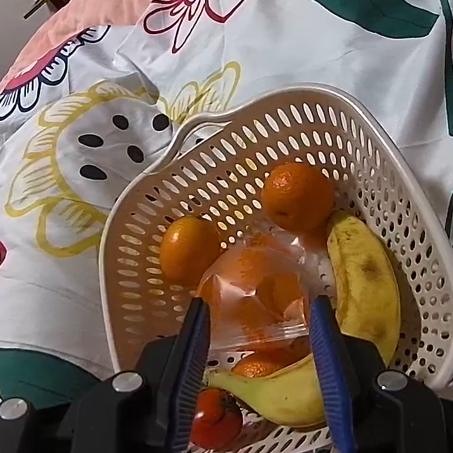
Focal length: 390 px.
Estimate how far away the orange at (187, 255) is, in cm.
22.9
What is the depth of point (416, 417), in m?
0.066
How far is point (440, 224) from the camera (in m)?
0.133
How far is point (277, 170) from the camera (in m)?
0.213
